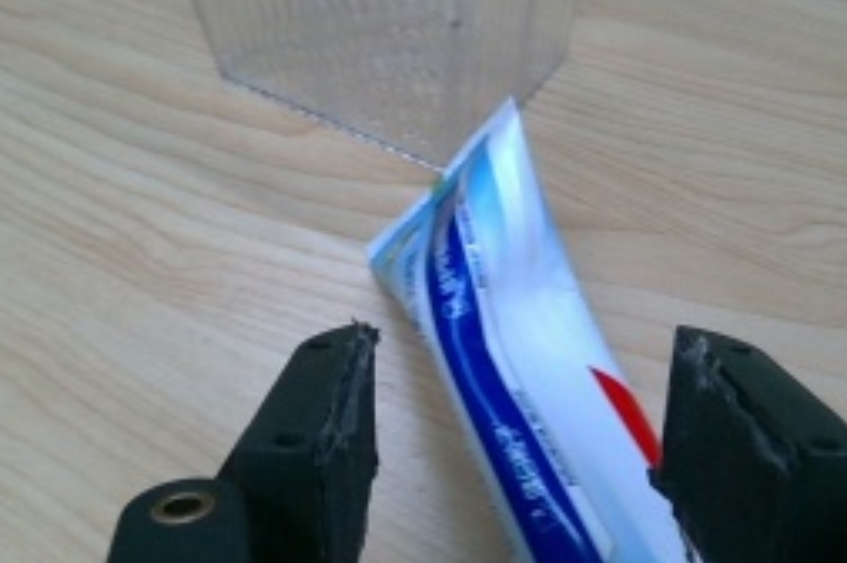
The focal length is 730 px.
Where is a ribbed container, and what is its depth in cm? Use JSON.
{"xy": [396, 45], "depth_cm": 19.7}
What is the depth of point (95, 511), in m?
0.17
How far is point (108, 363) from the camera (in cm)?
18.7
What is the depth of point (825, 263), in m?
0.21
